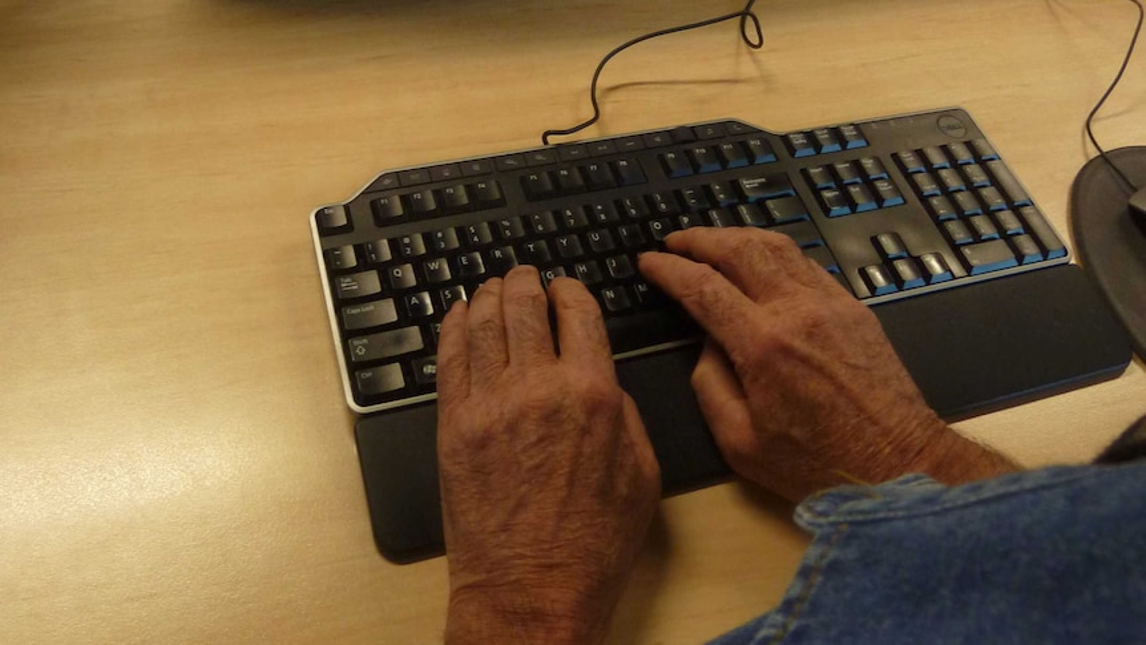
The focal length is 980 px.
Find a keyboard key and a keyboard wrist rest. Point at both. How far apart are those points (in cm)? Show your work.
Keyboard key: pixel (384, 345), depth: about 54.3 cm
Keyboard wrist rest: pixel (924, 334), depth: about 59.1 cm
Difference in the image plane: about 31.6 cm
Depth difference = 59.1 - 54.3 = 4.8 cm
Distance = sqrt(difference in the image plane^2 + depth difference^2) = sqrt(31.6^2 + 4.8^2) = 32.0 cm
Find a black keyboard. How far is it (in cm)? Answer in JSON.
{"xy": [646, 194], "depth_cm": 61.4}
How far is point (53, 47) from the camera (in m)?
0.660
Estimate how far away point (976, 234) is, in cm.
61.8
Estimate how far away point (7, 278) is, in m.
0.568
